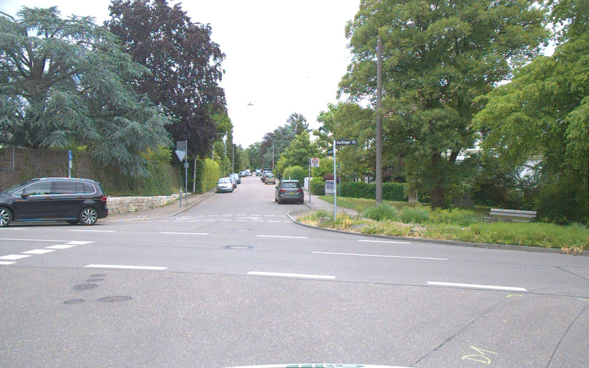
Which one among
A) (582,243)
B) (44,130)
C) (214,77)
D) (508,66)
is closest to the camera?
(582,243)

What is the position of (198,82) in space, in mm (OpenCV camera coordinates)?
(-9488, -8797, 46321)

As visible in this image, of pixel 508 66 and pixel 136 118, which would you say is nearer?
pixel 508 66

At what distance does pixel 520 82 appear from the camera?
60.7 feet

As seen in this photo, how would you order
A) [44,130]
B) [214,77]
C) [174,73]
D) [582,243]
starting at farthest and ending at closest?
[174,73] → [214,77] → [44,130] → [582,243]

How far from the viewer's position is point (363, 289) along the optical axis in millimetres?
7212

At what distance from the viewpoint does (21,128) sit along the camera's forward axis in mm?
24533

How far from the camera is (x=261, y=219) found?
21574 mm

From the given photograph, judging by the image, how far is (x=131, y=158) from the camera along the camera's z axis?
1079 inches

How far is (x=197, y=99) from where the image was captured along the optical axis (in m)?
46.5

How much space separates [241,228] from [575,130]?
11.2m

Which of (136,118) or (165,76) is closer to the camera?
(136,118)

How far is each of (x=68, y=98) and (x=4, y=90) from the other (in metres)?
2.67

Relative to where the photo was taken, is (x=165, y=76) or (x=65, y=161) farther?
(x=165, y=76)

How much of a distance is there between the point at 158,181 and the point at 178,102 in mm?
8601

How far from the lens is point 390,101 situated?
87.2ft

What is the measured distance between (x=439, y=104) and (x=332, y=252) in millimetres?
20562

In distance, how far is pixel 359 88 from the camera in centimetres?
3168

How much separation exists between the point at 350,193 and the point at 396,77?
16.7 m

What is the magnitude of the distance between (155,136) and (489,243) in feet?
73.0

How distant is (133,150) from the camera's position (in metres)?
29.7

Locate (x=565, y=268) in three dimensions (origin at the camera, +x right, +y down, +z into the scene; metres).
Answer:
(5.42, 1.69, 10.09)

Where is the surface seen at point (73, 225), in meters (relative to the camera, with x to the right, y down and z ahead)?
(-8.08, 1.53, 17.72)
